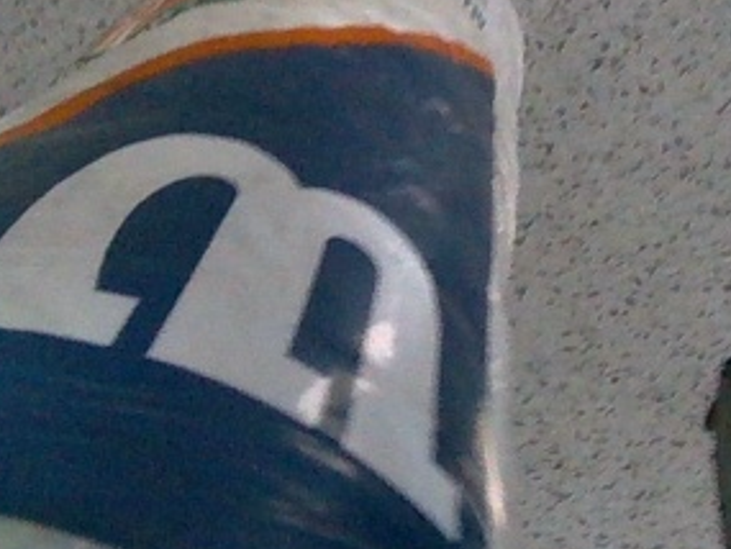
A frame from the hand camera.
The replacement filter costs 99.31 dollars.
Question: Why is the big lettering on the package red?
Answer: It isn't red; it's white or pale grey.

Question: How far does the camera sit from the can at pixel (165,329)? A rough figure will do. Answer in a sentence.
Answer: The distance between the camera and the can at pixel (165,329) comes out to 73 millimetres.

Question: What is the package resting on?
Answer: The package is on a pale grey speckled surface.

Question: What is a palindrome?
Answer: A palindrome is a word or phrase that reads the same forwards and backwards, like "level".

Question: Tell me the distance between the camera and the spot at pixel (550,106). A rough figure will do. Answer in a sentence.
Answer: Looking through the camera, the spot at pixel (550,106) is about 252 millimetres away.

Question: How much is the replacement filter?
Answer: The replacement filter costs 99.31 dollars.

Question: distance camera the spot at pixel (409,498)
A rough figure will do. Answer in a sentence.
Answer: The z-distance from the camera to the spot at pixel (409,498) is 76 millimetres.

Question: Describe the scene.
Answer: A close-up shows part of a shiny plastic package, mostly dark blue with large pale lettering and an orange stripe near its top. It lies on a light grey speckled surface. A small dark shape is partly visible at the right edge.

